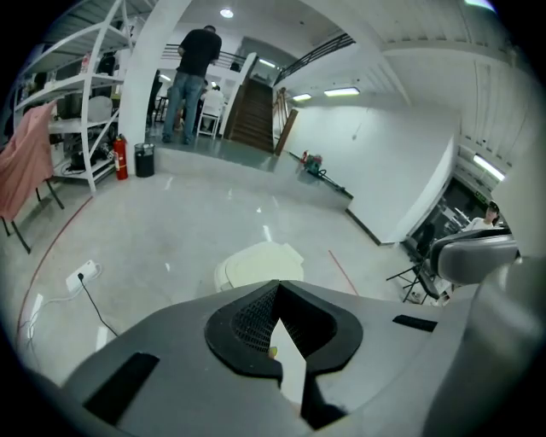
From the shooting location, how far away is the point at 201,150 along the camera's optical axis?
1372mm

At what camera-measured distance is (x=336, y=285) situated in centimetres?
92.5

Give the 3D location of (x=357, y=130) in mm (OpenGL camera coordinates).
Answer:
(1885, 2056, -2383)

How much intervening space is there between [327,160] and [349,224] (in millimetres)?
2001

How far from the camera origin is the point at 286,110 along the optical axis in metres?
3.174

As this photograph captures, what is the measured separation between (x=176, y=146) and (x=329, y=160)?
10.892ft

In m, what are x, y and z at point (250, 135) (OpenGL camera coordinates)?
(-0.680, 2.173, -3.017)

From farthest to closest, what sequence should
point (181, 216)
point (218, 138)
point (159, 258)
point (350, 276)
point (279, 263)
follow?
point (218, 138), point (350, 276), point (181, 216), point (159, 258), point (279, 263)

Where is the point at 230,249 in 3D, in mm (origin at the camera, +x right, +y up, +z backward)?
(-308, -215, -832)

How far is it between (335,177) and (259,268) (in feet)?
10.419

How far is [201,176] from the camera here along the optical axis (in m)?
1.386

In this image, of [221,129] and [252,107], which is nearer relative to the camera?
[221,129]

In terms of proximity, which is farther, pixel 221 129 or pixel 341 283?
pixel 221 129

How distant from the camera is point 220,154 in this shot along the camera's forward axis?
152.4cm

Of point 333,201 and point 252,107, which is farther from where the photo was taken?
point 252,107

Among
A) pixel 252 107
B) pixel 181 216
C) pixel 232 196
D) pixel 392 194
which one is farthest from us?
pixel 252 107

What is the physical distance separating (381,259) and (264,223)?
182.2 cm

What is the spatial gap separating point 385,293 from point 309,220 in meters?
1.232

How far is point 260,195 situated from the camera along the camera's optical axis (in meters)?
1.638

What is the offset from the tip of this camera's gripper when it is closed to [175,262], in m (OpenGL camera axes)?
(-0.576, -0.197, -0.487)

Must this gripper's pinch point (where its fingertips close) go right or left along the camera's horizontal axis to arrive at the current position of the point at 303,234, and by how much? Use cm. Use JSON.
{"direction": "right", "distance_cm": 27.1}

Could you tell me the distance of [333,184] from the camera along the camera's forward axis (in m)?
2.860

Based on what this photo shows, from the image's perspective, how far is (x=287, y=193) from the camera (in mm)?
1900

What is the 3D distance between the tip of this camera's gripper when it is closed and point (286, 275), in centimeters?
31.3

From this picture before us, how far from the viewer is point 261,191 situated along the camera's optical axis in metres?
1.718

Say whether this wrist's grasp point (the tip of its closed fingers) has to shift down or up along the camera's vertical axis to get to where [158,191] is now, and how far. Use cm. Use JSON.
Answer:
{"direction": "up", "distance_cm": 29.9}

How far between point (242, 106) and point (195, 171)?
3572mm
